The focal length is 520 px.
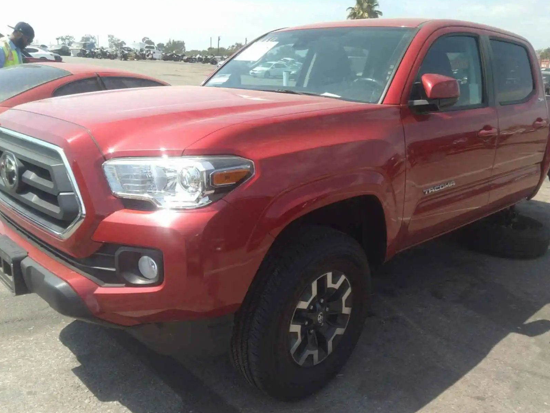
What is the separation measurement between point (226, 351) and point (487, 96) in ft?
8.83

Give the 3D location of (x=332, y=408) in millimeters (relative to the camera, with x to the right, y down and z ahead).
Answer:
(292, 1031, 2623)

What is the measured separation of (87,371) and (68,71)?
3.44 metres

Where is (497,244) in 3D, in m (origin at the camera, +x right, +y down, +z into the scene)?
(2.08, 0.35, 4.77)

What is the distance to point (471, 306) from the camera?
150 inches

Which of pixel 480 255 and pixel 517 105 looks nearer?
pixel 517 105

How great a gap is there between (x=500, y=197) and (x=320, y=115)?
2.22 metres

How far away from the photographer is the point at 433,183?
320 cm

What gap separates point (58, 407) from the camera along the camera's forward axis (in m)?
2.53

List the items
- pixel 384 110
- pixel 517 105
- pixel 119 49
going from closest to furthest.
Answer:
pixel 384 110 → pixel 517 105 → pixel 119 49

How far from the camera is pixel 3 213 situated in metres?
2.82

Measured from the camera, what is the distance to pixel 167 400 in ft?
8.59

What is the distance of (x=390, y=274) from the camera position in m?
4.34

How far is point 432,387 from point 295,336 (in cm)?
90

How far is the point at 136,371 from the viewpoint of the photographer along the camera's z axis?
2.84 m

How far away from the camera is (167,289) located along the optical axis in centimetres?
204

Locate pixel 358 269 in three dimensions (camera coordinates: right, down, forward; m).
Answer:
(0.45, 0.34, 2.75)

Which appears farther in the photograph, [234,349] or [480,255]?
[480,255]

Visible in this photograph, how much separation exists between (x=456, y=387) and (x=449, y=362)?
0.25m

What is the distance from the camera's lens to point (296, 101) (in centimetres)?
292

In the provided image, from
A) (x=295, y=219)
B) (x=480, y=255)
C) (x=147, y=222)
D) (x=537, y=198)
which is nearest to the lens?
(x=147, y=222)

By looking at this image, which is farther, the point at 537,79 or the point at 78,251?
the point at 537,79

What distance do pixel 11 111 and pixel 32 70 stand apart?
2.69 metres
